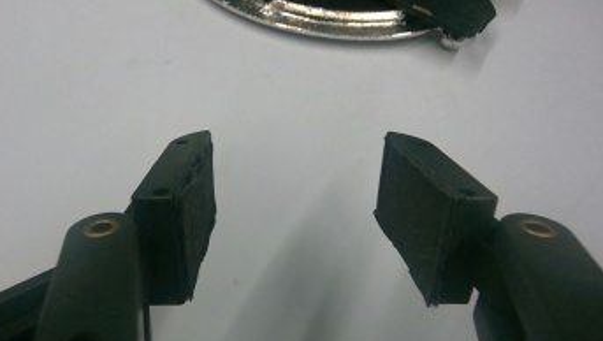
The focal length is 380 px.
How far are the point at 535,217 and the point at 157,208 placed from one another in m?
0.076

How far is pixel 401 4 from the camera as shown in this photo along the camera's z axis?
192mm

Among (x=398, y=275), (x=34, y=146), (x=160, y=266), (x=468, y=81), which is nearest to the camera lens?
(x=160, y=266)

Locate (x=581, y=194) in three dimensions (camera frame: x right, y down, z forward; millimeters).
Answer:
(104, 9, 149)

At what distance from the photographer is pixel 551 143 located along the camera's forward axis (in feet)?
0.534

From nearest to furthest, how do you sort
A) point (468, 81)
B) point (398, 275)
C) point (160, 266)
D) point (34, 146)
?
point (160, 266), point (398, 275), point (34, 146), point (468, 81)

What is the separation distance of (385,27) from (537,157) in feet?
0.299

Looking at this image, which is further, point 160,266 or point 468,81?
point 468,81

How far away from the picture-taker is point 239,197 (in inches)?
5.77

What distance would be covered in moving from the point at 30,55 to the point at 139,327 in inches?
7.93

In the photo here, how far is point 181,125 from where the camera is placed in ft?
0.546

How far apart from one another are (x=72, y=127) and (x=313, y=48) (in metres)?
0.121

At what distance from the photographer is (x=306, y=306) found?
124 millimetres

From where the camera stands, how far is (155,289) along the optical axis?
0.255ft

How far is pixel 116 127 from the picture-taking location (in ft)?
0.543

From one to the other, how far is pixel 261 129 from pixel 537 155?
113mm

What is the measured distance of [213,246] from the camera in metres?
0.135

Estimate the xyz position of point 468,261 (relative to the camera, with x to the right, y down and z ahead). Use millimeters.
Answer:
(35, 19, 82)

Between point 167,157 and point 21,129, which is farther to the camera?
point 21,129

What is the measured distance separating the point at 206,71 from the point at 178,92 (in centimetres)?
1.8

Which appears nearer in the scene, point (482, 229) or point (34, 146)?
point (482, 229)

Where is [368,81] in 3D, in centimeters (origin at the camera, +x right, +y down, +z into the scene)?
(3.1, -4.1, 18.2)

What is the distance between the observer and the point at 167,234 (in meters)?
0.075
